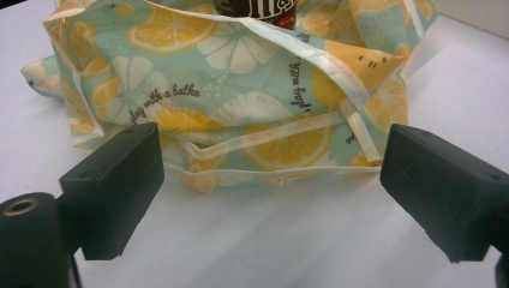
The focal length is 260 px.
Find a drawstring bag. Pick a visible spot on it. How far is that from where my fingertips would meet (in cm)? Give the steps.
Where the fingertips would meet: pixel (277, 148), depth ~ 11.2 cm
Drawstring bag: pixel (273, 101), depth ~ 12.2 cm
Ahead = object depth - fingertip depth = 12.2 - 11.2 = 1.0 cm
Right of the fingertips ~ -0.1 cm
Down from the fingertips ~ -2.2 cm
Distance = sqrt(ahead**2 + right**2 + down**2) = sqrt(1.0**2 + (-0.1)**2 + (-2.2)**2) = 2.4 cm
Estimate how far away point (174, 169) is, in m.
0.135
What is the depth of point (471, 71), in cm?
18.7
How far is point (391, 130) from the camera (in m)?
0.092
